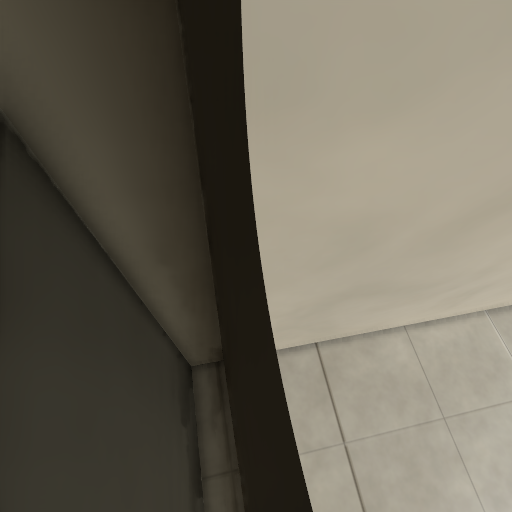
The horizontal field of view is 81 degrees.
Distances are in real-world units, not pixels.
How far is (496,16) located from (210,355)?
45.06 inches

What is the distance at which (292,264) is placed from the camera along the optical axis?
0.564 meters

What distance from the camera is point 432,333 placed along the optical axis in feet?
4.675

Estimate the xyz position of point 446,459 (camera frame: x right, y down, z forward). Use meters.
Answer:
(0.751, 0.803, 1.180)

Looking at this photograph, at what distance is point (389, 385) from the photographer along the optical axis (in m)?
1.298

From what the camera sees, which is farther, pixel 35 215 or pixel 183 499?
pixel 183 499

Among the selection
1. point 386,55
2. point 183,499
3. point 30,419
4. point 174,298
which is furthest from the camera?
point 183,499

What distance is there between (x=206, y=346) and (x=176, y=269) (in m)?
0.593

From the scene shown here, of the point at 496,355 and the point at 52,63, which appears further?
the point at 496,355

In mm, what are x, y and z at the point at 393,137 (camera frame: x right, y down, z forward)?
(149, -129, 325)

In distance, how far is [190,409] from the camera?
1061 millimetres

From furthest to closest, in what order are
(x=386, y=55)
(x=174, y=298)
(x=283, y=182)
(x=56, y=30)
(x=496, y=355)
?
1. (x=496, y=355)
2. (x=174, y=298)
3. (x=283, y=182)
4. (x=386, y=55)
5. (x=56, y=30)

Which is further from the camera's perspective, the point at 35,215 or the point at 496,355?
the point at 496,355

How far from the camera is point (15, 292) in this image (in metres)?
0.211

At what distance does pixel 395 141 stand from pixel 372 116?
55mm

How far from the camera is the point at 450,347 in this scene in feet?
4.588

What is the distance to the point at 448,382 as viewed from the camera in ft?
4.336

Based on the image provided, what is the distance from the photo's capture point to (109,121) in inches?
9.67

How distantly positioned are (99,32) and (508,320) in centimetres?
193.0

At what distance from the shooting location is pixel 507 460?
119.3 cm

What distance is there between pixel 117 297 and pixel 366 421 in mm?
1197

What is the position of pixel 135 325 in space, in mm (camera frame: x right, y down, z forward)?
(-204, 117, 505)

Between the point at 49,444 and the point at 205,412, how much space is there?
108.7 centimetres
